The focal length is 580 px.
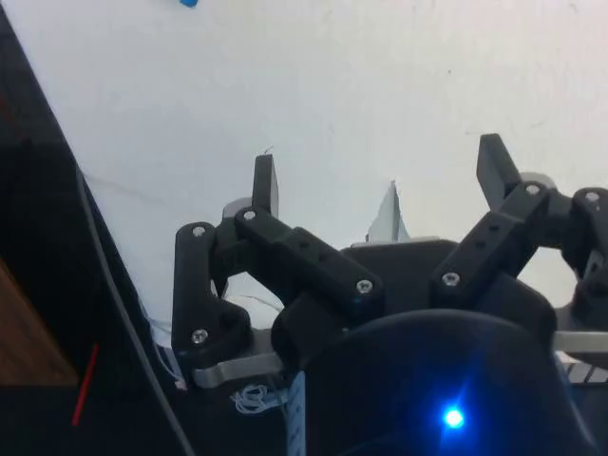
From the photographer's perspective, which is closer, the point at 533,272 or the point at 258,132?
the point at 258,132

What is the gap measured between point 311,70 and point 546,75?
0.241 meters

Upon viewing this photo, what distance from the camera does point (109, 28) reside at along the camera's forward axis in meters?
0.571

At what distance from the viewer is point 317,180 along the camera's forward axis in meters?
0.708

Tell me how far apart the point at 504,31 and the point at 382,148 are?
0.581 feet

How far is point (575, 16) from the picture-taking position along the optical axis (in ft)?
1.801

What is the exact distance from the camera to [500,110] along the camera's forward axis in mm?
628

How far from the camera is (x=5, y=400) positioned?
1.731 meters

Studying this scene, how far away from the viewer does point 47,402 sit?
5.705ft

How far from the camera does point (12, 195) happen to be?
5.253ft

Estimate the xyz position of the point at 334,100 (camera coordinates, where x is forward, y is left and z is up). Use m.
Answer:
(0.623, -0.031, 0.149)

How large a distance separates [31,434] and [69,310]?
374 mm

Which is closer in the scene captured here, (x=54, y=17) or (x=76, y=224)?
(x=54, y=17)

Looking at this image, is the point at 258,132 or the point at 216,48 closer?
the point at 216,48

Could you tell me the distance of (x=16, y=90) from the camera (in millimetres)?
1464

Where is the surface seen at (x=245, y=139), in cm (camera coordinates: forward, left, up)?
(66.5, 6.9, 11.4)

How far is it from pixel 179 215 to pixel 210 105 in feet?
0.593

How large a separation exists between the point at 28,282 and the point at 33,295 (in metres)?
0.048

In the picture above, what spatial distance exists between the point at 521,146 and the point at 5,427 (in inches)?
65.68

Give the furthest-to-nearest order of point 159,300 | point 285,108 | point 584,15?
point 159,300, point 285,108, point 584,15

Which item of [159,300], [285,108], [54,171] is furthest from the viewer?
[54,171]

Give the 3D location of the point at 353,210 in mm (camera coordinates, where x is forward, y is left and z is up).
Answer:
(745, -62, 36)

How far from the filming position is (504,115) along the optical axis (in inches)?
24.91
